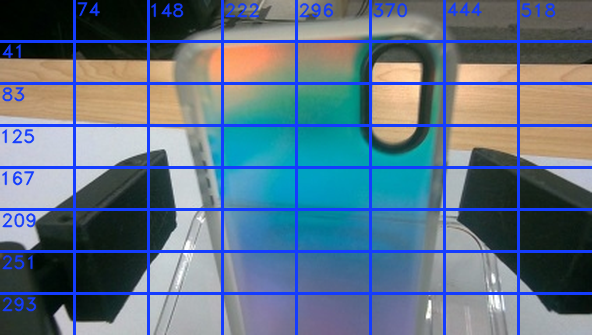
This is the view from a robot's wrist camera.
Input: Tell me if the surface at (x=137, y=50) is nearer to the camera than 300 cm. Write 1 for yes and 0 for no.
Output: 1
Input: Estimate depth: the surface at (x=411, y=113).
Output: About 23.8 cm
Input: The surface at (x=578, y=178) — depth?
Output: About 17.2 cm
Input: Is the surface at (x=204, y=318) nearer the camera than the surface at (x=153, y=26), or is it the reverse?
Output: The surface at (x=204, y=318)
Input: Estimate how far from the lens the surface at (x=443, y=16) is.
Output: About 124.9 cm
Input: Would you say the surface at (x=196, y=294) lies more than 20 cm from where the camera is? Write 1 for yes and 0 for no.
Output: 0
